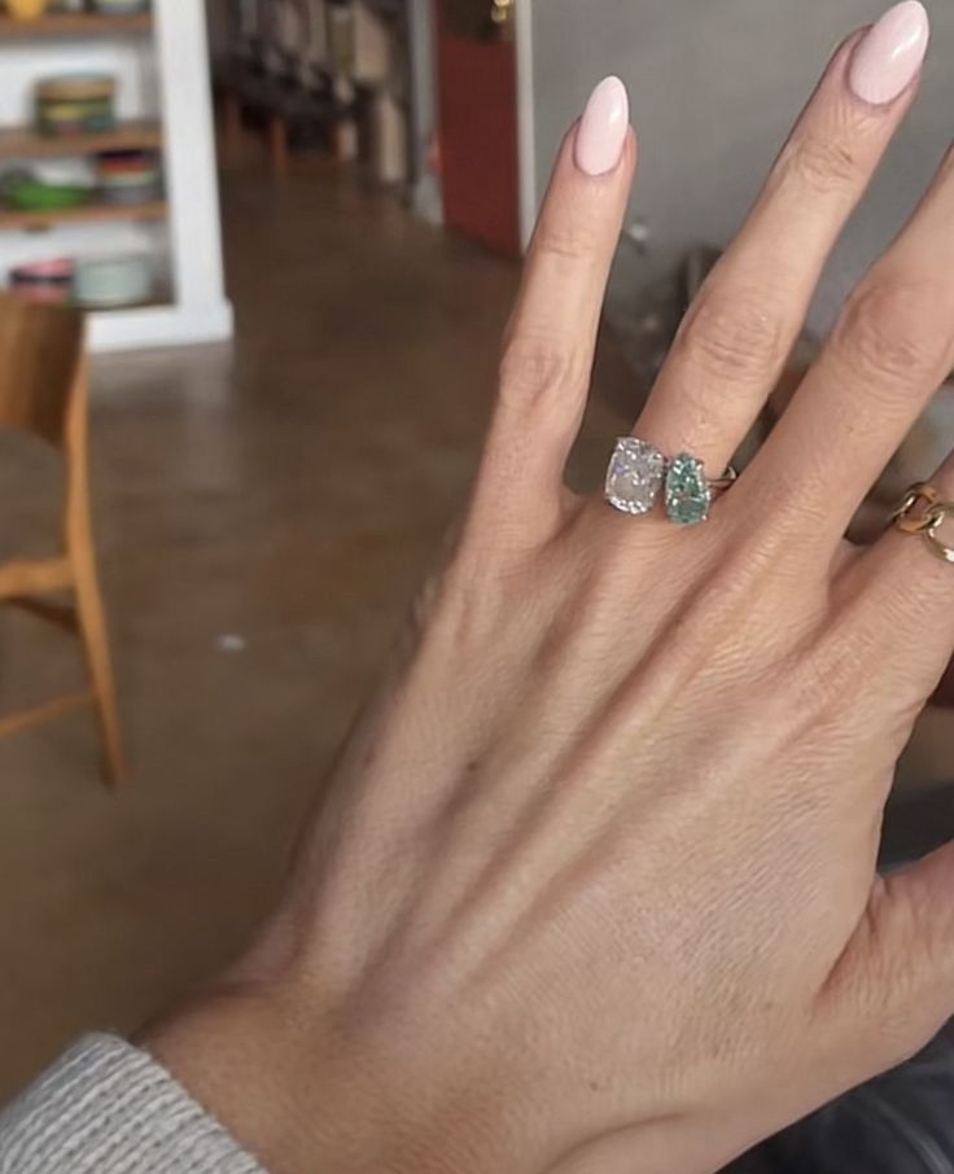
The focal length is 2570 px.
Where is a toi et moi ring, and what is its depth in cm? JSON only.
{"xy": [660, 478], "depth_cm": 42.8}
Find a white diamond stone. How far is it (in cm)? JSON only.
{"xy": [635, 476], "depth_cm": 43.0}
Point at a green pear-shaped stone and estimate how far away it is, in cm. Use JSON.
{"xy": [687, 491], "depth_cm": 42.6}
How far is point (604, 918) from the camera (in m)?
0.417
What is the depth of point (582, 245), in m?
0.435
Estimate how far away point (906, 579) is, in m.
0.413
